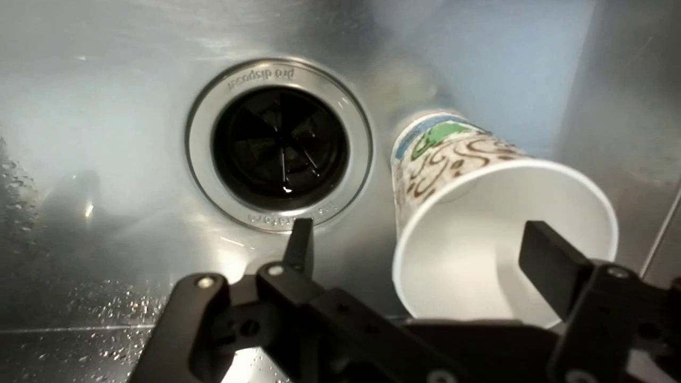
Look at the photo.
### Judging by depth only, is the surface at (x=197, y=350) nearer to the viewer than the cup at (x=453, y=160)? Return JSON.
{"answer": true}

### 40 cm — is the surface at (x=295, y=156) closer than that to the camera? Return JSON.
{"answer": true}

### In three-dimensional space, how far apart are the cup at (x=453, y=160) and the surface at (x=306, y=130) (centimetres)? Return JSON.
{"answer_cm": 13.9}

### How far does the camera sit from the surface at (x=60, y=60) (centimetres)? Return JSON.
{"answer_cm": 21.2}

